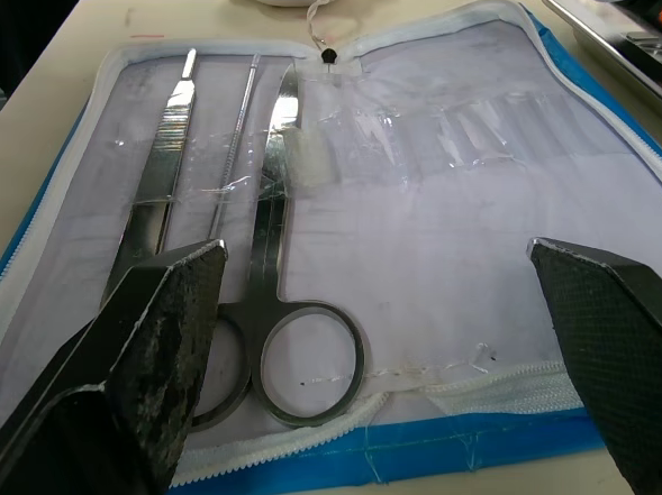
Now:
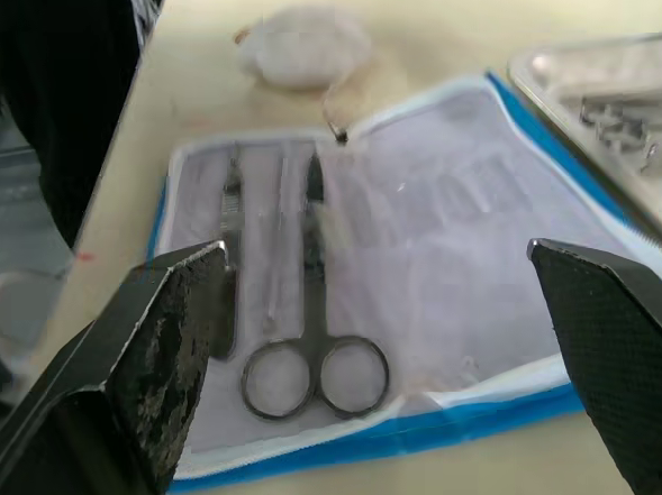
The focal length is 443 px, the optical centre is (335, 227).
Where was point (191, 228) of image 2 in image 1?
[116, 142]
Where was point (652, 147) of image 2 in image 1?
out of view
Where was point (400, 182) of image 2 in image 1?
[399, 113]
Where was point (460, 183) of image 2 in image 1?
[475, 117]
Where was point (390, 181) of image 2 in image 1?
[385, 109]
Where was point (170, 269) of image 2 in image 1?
on the gripper
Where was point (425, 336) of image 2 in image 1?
[418, 308]
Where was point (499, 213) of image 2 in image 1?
[525, 156]
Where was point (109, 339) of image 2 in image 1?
on the gripper
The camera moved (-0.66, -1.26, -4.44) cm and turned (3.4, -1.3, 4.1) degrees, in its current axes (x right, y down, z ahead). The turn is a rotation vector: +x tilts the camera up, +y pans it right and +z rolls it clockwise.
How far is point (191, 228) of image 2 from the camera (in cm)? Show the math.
Match in image 1: (116, 142)
Lens distortion: small
Without the rotation = (116, 142) rotated by (-3.4, 1.3, -4.1) degrees = (126, 185)
Shift in x = 126 − 191 = -65 px
Pixels from centre = 126 − 335 = -209 px
Depth = (focal length × move right − pixels from centre × move ahead) / shift = (443 × (-0.66) − (-209) × (-4.44)) / (-65) = (-292.38 − 927.96) / (-65) = -1220.34 / (-65) = 18.8 cm
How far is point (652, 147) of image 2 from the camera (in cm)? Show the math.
Match in image 1: out of view, so can't triangulate
Depth by eye ≈ 22.4 cm
